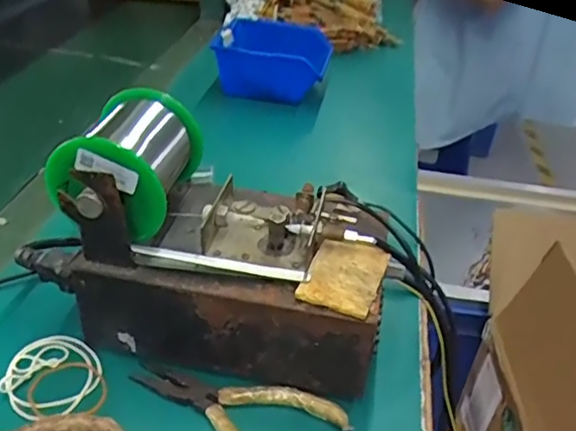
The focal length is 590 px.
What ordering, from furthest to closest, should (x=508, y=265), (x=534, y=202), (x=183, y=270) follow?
(x=534, y=202) → (x=508, y=265) → (x=183, y=270)

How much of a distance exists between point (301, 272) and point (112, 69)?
518mm

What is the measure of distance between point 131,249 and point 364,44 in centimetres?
64.2

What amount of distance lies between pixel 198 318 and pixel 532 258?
0.74m

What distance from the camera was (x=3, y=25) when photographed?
1.09m

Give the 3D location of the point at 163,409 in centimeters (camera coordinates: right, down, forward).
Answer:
(-7.3, 11.5, 35.0)

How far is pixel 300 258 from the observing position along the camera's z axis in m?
0.35

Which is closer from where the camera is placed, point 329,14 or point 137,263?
point 137,263

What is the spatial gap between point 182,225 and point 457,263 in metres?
0.93

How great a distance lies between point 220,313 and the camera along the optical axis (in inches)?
13.36

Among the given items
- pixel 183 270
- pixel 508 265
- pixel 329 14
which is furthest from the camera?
pixel 508 265

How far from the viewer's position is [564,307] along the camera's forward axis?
700 mm

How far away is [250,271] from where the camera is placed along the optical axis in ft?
1.11

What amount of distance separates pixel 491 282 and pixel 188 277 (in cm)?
77.8

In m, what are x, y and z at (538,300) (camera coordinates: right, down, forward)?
(0.302, 0.102, 0.706)

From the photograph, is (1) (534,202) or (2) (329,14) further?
(1) (534,202)

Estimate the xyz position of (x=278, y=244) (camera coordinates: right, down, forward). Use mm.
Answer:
(-6, 18, 364)

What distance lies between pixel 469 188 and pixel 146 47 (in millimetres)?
774

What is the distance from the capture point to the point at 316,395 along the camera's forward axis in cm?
36.0

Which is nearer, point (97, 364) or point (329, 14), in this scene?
point (97, 364)

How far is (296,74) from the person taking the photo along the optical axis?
0.68m

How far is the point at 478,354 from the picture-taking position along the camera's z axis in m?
0.87

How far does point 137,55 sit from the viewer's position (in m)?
1.03
